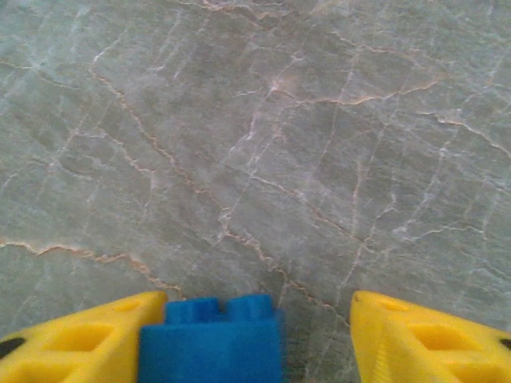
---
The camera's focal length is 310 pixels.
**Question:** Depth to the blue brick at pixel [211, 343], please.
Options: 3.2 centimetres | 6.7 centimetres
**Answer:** 6.7 centimetres

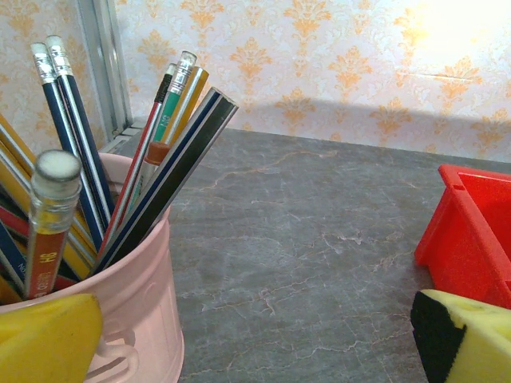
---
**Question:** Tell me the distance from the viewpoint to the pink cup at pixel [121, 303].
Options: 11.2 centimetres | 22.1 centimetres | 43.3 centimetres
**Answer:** 11.2 centimetres

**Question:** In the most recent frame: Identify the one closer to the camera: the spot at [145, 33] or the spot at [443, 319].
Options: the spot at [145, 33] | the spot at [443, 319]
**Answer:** the spot at [443, 319]

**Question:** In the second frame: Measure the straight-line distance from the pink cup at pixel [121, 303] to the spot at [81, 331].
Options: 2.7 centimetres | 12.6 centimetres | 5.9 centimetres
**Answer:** 2.7 centimetres

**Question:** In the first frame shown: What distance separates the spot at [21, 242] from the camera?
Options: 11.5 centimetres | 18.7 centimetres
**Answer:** 11.5 centimetres

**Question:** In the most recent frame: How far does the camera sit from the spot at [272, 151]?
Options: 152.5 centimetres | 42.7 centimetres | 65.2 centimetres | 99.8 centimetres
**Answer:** 42.7 centimetres

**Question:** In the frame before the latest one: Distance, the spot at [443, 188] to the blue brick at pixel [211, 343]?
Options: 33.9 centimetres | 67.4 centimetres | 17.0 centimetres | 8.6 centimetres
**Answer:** 8.6 centimetres

